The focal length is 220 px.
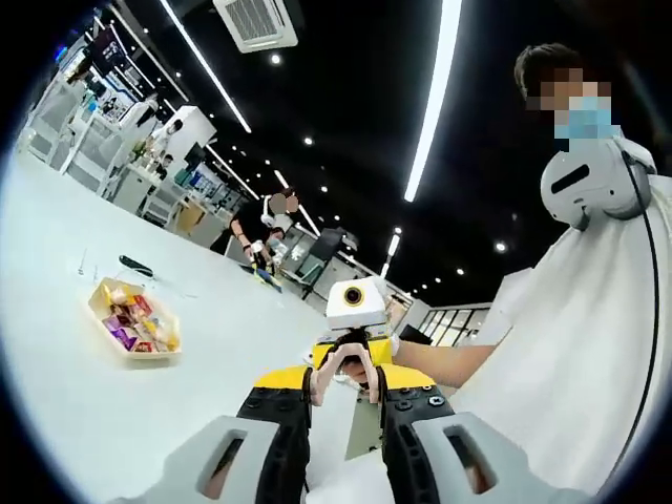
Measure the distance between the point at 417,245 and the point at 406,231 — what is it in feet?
1.418

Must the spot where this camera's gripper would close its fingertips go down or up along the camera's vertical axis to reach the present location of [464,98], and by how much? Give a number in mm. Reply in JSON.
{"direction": "up", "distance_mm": 1522}

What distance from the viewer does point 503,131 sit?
1.364m

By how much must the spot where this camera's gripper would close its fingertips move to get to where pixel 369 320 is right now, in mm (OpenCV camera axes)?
(39, 25, 152)

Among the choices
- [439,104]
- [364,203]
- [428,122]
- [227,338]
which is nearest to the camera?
[227,338]

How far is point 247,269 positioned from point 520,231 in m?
3.232

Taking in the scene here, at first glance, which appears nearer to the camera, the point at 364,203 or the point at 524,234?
the point at 524,234

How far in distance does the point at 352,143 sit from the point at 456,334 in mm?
4490

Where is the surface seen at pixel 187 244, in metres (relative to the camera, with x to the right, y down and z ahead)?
(-0.844, -0.099, 1.013)

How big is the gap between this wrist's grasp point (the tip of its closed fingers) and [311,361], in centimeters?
67.6

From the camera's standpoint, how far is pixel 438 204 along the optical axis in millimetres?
2970

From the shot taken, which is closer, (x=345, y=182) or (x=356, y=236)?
(x=345, y=182)

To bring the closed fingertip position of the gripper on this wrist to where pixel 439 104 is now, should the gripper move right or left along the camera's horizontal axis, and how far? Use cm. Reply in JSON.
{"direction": "right", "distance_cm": 76.5}

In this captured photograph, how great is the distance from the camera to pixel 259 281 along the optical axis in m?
1.490

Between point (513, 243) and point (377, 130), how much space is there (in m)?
2.482

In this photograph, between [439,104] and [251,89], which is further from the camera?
[251,89]

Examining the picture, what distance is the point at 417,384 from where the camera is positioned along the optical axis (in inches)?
3.16

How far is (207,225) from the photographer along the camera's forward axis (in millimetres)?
4039

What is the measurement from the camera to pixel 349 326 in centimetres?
27.9

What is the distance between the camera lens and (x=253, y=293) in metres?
1.117

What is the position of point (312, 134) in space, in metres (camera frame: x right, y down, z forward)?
(-0.465, -2.109, 3.236)

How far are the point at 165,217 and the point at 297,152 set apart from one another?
2757mm

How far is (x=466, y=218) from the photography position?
9.283 ft

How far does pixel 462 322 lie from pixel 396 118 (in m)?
4.487

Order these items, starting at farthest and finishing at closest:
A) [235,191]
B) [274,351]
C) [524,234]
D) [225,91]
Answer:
[235,191] > [225,91] > [524,234] > [274,351]

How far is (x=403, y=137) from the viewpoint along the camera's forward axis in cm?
232.2

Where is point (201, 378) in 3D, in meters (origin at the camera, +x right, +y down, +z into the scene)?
(-0.254, 0.212, 0.305)
